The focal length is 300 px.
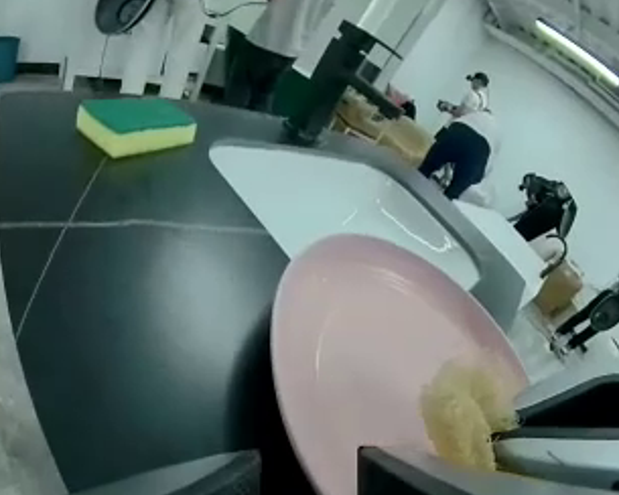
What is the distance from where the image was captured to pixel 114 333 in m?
0.126

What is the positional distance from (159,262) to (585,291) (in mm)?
4727

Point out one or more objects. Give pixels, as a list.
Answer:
- plate (384, 362)

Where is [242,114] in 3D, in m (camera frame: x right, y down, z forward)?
(-0.093, -0.191, 0.425)

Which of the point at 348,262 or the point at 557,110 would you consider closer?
the point at 348,262

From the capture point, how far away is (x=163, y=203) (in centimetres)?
20.9

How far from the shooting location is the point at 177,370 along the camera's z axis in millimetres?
129

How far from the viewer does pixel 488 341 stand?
0.229m

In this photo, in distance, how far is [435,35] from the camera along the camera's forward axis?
3.640m

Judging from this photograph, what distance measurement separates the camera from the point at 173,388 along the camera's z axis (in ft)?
0.399

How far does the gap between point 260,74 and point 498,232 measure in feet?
6.177

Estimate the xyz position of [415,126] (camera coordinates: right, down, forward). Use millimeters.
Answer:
(1089, -1281, 3094)

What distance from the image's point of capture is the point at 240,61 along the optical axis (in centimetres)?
187.4

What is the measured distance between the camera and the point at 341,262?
22.2 cm

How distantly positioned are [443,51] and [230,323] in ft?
16.372

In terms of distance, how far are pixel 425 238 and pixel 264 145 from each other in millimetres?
276

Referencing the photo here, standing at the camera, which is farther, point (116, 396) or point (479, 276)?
point (479, 276)
